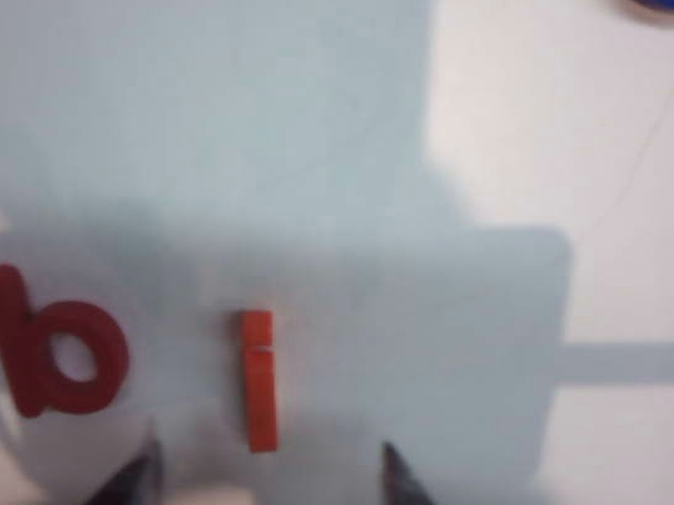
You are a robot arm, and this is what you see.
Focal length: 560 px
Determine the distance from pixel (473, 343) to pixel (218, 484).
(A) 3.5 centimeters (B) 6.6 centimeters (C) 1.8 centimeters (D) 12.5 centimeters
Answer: B
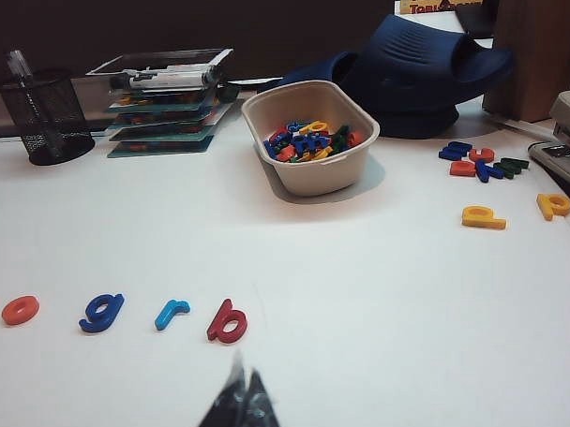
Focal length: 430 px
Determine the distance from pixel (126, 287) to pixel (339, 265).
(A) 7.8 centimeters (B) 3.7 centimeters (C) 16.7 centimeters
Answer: C
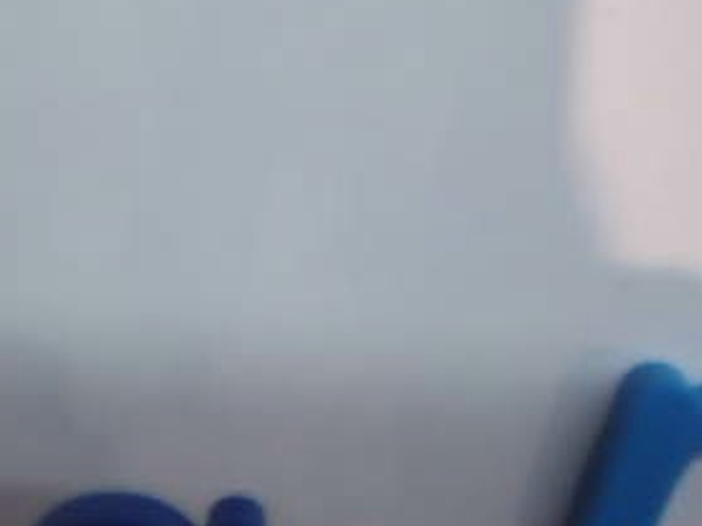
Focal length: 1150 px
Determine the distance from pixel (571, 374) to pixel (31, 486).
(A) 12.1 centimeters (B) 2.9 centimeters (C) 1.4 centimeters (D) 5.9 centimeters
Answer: D
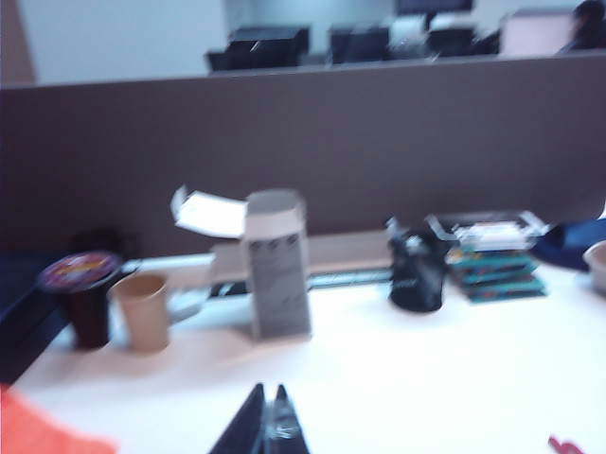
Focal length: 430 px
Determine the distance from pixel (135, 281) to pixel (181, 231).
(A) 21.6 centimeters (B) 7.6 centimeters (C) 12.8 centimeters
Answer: A
